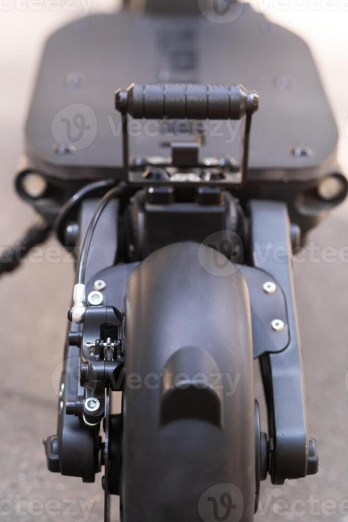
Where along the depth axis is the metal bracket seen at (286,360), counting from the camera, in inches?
31.9 in
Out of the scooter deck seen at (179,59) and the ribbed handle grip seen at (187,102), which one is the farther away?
the scooter deck
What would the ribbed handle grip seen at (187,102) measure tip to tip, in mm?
111 mm
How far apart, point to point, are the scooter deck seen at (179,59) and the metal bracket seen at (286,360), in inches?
15.6 in
